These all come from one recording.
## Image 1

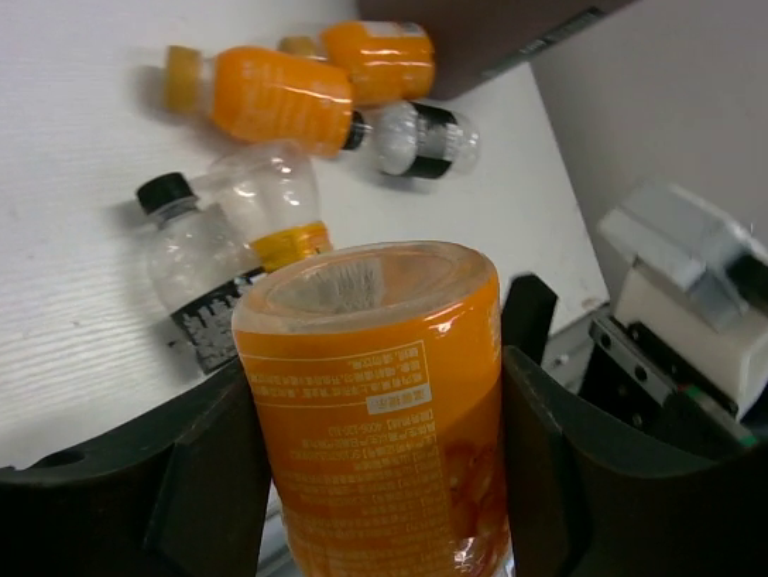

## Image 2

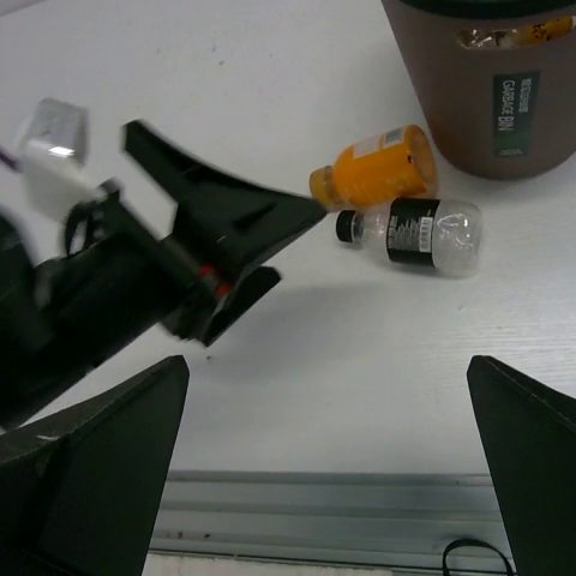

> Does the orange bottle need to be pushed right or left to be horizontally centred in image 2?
left
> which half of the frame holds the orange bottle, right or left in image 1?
left
